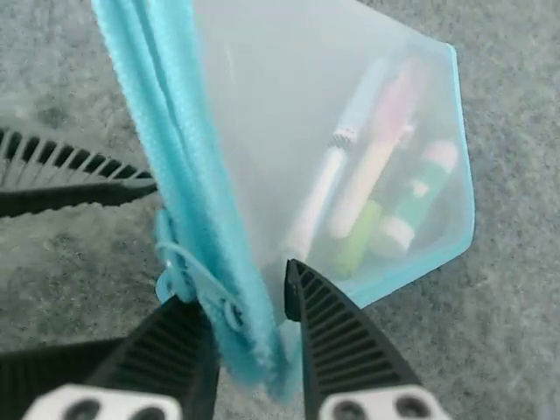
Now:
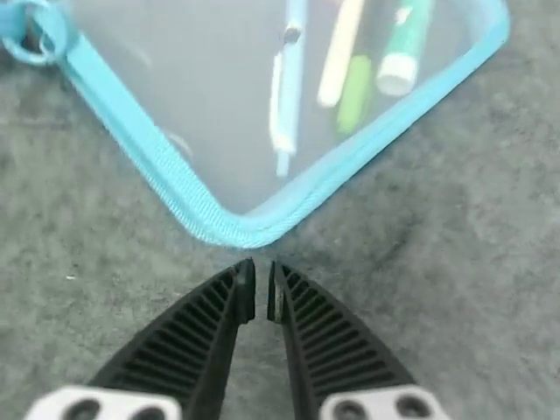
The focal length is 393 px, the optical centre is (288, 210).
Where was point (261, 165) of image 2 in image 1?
hidden
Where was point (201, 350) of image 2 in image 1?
on the gripper
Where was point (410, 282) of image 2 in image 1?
out of view
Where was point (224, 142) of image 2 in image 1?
hidden
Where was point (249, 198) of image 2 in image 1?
hidden
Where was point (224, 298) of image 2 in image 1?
on the gripper
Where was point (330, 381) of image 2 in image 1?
on the gripper
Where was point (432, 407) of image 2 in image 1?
on the gripper
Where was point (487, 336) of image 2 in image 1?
out of view
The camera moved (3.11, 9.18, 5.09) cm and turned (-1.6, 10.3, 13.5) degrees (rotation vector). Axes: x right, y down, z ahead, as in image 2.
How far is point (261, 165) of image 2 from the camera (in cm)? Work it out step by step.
Same point in image 1: hidden, so can't triangulate
Depth by eye ≈ 18.5 cm
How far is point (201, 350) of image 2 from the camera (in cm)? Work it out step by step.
Same point in image 1: it moves with the camera, so can't triangulate
Depth by eye ≈ 9.4 cm
